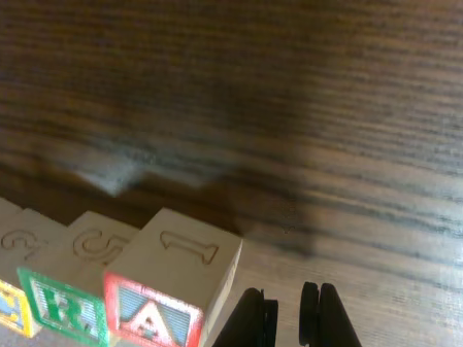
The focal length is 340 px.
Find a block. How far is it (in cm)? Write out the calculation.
Pixel: (169, 279)
Opposite edges: (140, 344), (193, 219)
Apparent span = √((193 − 140)² + (344 − 219)²) = 136 px
Physical span ≈ 4.0 cm
Depth = focal length × physical span ÷ apparent span = 340 × 4.0 ÷ 136 = 10.0 cm
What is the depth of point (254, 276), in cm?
11.9
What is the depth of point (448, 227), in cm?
8.9
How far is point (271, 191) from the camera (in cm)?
9.8
